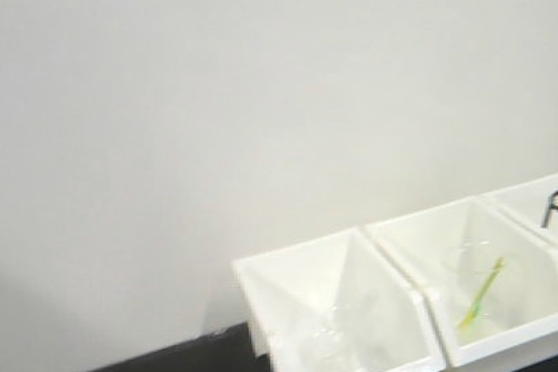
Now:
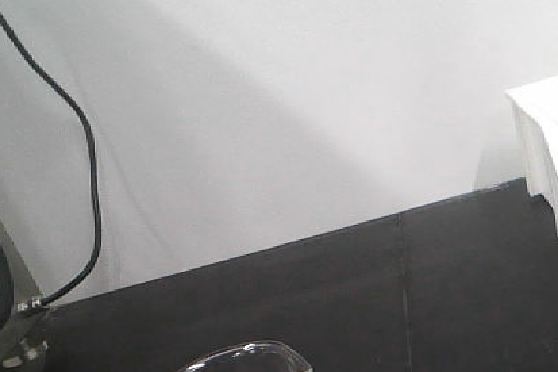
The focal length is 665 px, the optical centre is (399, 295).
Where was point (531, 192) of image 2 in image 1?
[256, 351]
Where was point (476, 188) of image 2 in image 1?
[203, 333]
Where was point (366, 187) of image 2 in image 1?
[86, 340]
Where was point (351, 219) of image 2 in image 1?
out of view
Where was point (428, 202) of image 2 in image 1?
[155, 349]
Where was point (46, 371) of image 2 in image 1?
out of view
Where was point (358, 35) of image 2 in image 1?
[73, 202]
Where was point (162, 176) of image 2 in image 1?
out of view
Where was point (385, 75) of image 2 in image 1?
[104, 238]
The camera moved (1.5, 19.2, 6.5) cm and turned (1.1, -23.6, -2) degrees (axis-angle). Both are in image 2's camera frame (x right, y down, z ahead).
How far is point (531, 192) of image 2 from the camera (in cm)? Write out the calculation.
Same point in image 1: (256, 351)
Lens distortion: small
With the camera's turn undone = (256, 351) rotated by (-1.1, 23.6, 2) degrees = (532, 364)
Parallax in y = 364 - 192 = 172 px
Pixels from centre = 364 - 295 = 69 px
Depth = (focal length * move down - pixels from centre * move ahead) / parallax = (665 * 19.2 - 69 * 6.5) / 172 = (12768 - 448.5) / 172 = 12319.5 / 172 = 71.6 cm
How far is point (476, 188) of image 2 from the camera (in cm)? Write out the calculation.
Same point in image 1: (203, 333)
Lens distortion: small
With the camera's turn undone = (203, 333) rotated by (-1.1, 23.6, 2) degrees = (481, 343)
Parallax in y = 343 - 188 = 155 px
Pixels from centre = 343 - 295 = 48 px
Depth = (focal length * move down - pixels from centre * move ahead) / parallax = (665 * 19.2 - 48 * 6.5) / 155 = (12768 - 312) / 155 = 12456 / 155 = 80.4 cm
